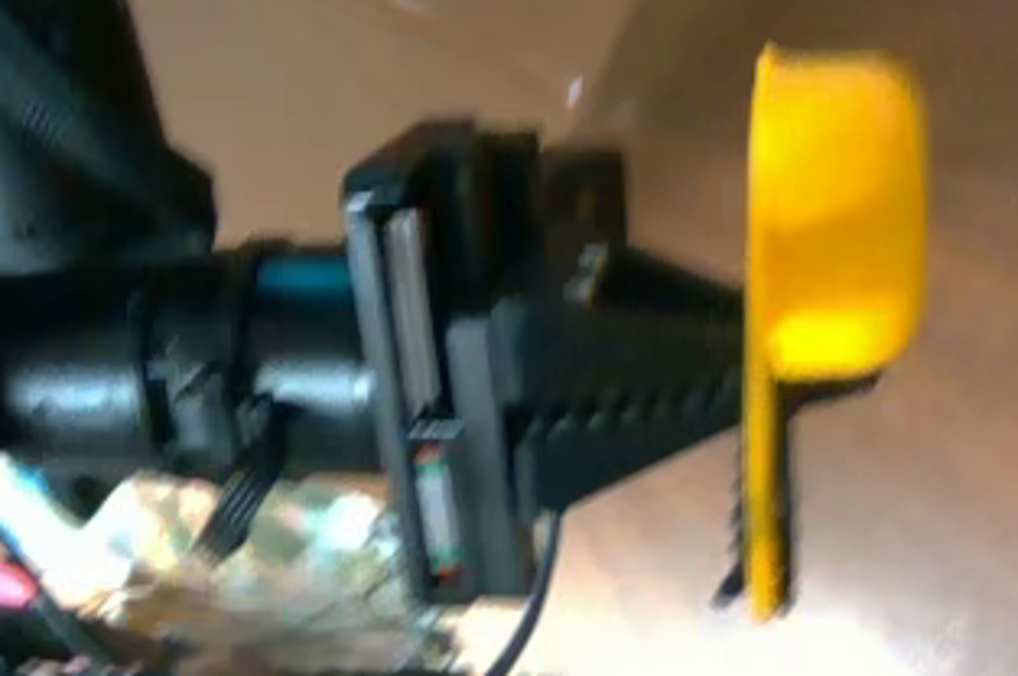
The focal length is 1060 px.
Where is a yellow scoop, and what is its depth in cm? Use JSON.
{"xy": [834, 242], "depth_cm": 19.0}
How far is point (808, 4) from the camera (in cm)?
60.8
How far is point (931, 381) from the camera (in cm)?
42.8
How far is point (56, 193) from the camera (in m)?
0.220
